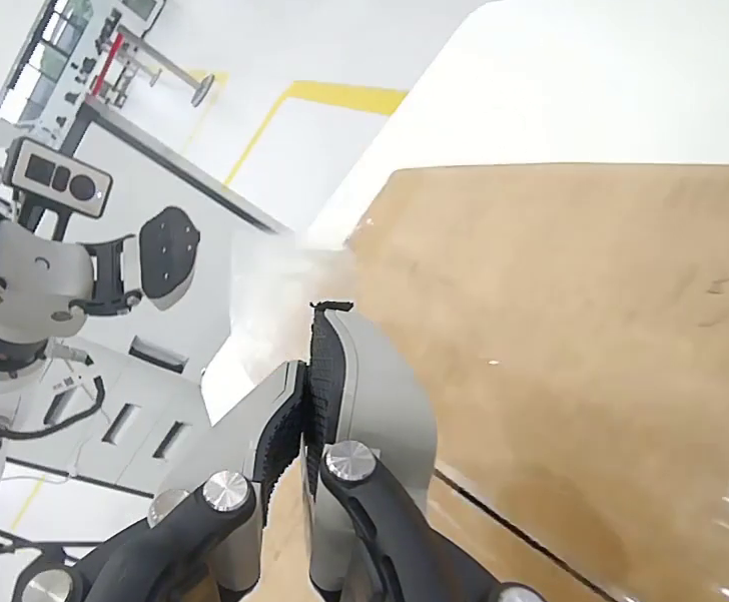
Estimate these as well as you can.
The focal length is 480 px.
Going straight from the surface at [107, 268] to the surface at [608, 541] covers ten inches.
Going straight from the surface at [622, 35] to the surface at [593, 316] covers sixteen inches.
Going straight from the surface at [44, 6] to the surface at [104, 19] covers twenty inches.
Comparing the surface at [363, 259] and the surface at [593, 316], the more distant object is the surface at [363, 259].
